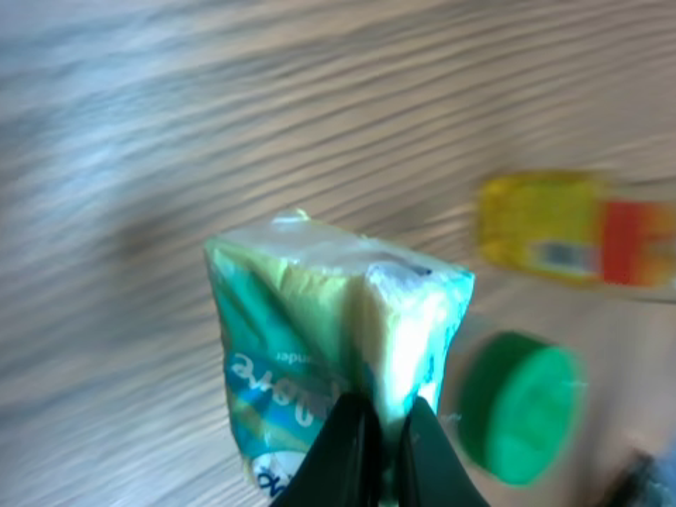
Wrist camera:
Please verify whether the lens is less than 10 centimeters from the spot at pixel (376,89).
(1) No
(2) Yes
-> 1
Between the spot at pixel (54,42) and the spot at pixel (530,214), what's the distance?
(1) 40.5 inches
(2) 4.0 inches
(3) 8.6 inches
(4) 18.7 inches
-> 3
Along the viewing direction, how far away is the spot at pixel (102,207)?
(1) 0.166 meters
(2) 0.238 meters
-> 1
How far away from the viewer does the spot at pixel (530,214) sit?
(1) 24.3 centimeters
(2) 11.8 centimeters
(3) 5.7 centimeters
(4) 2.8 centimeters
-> 1
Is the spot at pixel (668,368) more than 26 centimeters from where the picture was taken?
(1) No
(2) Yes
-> 2
